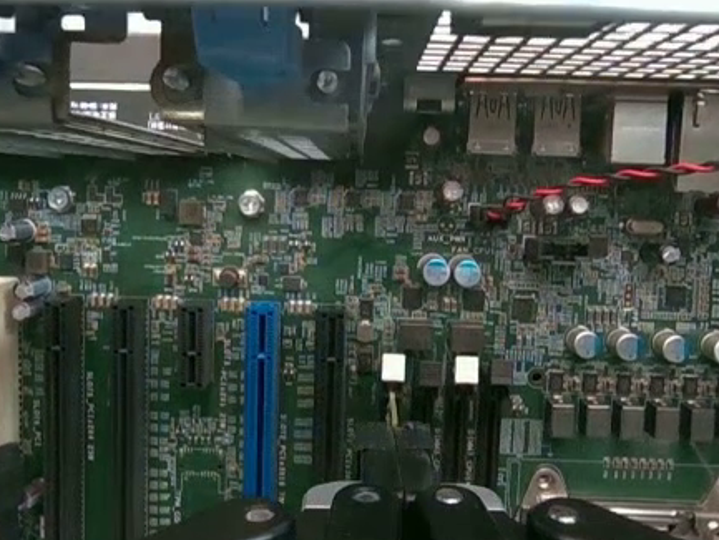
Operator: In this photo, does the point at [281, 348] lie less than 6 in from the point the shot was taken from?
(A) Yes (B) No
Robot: (B)
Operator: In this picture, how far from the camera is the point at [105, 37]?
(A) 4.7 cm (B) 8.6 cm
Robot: (B)
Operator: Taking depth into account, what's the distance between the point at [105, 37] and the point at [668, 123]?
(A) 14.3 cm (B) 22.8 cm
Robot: (A)
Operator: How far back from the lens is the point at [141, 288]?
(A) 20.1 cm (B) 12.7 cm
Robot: (A)
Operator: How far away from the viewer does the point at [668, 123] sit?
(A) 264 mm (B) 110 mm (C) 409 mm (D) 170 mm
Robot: (D)
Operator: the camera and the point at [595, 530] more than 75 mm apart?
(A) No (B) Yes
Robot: (B)
